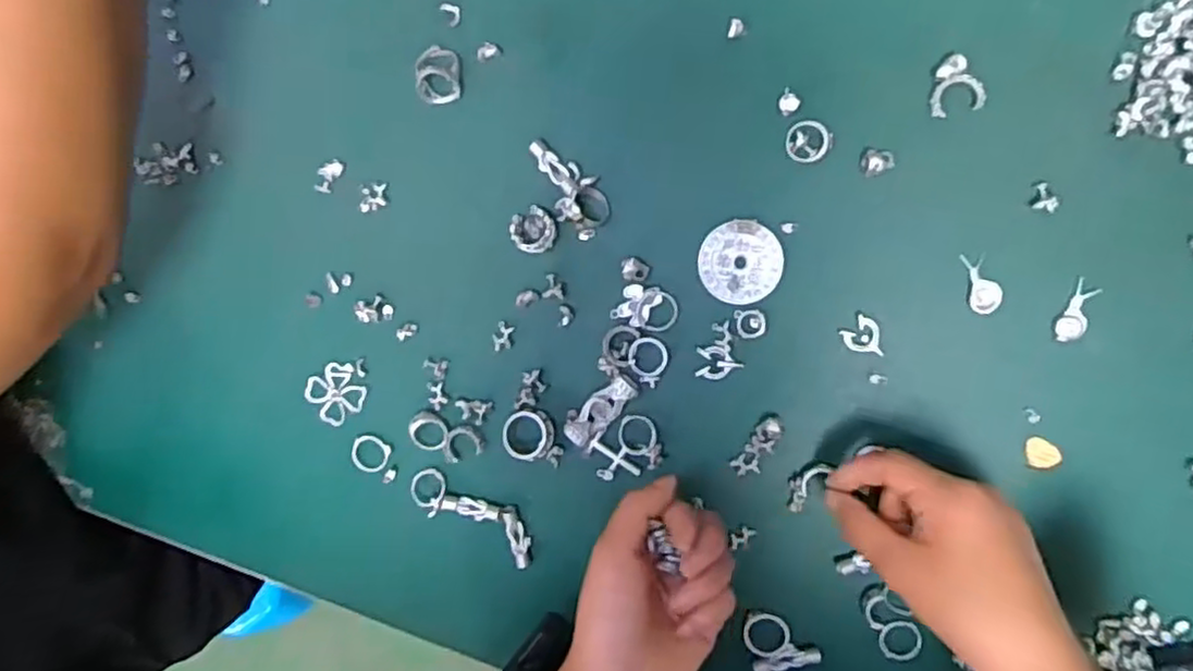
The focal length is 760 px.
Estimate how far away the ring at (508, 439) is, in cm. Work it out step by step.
Opposite edges: (501, 435), (554, 435)
True size ≈ 2.9 cm
Size in pixels = 554 - 501 = 53 px
Depth = focal length · true size / size in pixels = 760 · 2.9 / 53 = 41.6 cm
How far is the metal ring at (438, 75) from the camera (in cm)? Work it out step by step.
Opposite edges: (438, 45), (438, 105)
True size ≈ 3.2 cm
Size in pixels = 105 - 45 = 60 px
Depth = focal length · true size / size in pixels = 760 · 3.2 / 60 = 40.5 cm
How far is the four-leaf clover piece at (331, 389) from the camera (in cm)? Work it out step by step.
Opposite edges: (335, 361), (335, 427)
True size ≈ 3.9 cm
Size in pixels = 427 - 361 = 66 px
Depth = focal length · true size / size in pixels = 760 · 3.9 / 66 = 44.9 cm
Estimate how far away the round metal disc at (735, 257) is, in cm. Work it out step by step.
Opposite edges: (696, 262), (784, 262)
True size ≈ 4.6 cm
Size in pixels = 784 - 696 = 88 px
Depth = focal length · true size / size in pixels = 760 · 4.6 / 88 = 39.7 cm
